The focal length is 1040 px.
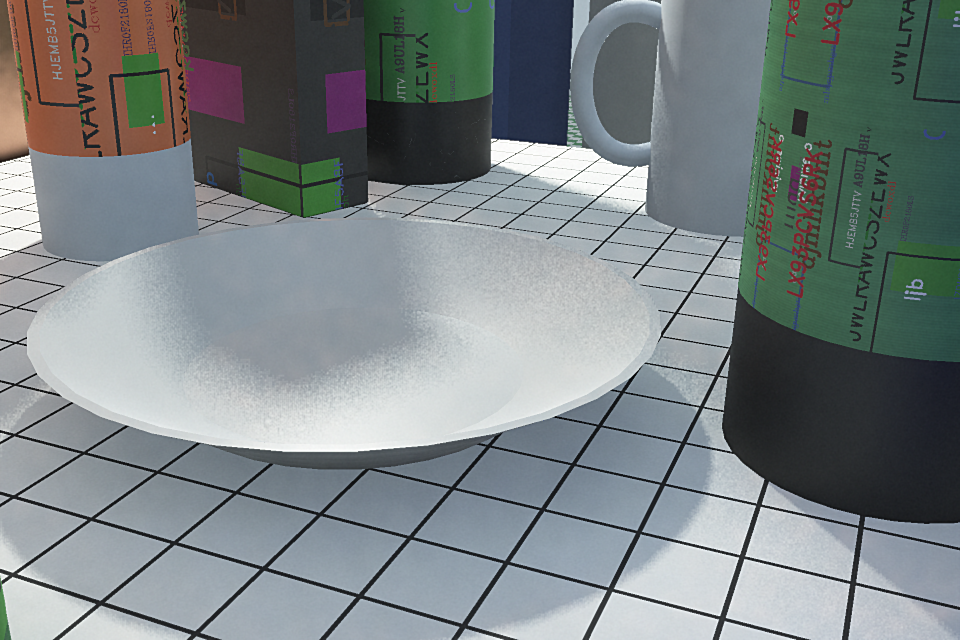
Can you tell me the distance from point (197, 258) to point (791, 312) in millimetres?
193

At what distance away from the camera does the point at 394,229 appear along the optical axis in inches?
14.33

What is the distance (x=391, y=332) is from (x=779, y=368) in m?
0.127

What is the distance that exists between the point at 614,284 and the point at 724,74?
0.475ft

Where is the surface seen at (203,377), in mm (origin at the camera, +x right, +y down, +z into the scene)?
(-77, 16, 290)

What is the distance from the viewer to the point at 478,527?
230mm

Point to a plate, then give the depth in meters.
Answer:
(344, 338), 0.318 meters

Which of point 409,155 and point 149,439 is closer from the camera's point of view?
point 149,439

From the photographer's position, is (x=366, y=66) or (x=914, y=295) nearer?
(x=914, y=295)

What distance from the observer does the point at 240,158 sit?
47.2cm

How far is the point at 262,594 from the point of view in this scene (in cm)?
20.7

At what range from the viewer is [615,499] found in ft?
0.794

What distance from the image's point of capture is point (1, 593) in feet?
0.564

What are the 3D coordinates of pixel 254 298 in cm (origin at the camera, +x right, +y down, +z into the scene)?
(-7.3, -0.7, 33.6)

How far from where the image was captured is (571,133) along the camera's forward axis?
13.630ft

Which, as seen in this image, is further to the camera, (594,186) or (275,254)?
(594,186)

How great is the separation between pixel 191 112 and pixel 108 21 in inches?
5.03

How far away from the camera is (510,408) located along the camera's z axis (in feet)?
0.892
